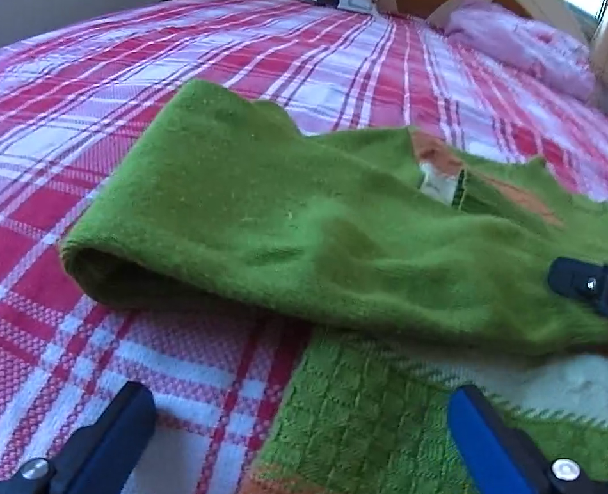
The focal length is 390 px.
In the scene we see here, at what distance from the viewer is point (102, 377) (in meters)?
0.107

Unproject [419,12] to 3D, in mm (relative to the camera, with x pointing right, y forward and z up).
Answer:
(486, 1398, 1004)

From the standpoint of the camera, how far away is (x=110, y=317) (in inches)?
4.96

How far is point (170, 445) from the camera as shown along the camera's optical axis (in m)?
0.096

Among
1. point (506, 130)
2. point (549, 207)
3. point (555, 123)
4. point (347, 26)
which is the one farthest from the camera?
point (347, 26)

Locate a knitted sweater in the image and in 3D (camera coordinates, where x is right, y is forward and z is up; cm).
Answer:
(310, 240), at (0.2, 13.6, 0.2)

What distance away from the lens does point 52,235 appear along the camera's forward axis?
0.152 m

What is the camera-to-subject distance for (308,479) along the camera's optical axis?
0.289 feet

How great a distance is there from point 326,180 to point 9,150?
0.212 m

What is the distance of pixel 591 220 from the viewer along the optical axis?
257 millimetres

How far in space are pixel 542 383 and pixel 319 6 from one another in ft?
4.384

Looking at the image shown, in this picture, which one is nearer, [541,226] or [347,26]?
[541,226]

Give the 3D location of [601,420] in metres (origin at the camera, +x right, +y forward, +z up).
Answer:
(0.120, 0.111, -0.066)

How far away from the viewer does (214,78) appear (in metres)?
0.330

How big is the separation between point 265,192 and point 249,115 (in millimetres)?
51

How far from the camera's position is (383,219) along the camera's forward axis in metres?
0.168

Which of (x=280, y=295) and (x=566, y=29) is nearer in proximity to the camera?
(x=280, y=295)

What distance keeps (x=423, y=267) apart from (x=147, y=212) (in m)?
0.099
